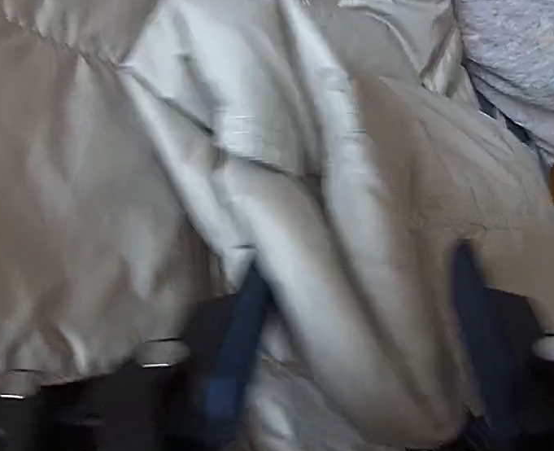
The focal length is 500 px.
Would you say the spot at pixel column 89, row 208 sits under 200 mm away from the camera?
Yes.

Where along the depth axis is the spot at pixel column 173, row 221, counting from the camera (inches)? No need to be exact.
6 in.

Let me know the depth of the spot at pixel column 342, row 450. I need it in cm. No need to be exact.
18 cm.

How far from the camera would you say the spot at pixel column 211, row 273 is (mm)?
168 mm.

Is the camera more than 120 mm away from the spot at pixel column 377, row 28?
Yes.

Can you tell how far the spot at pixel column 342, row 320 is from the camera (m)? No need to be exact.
0.11 m.

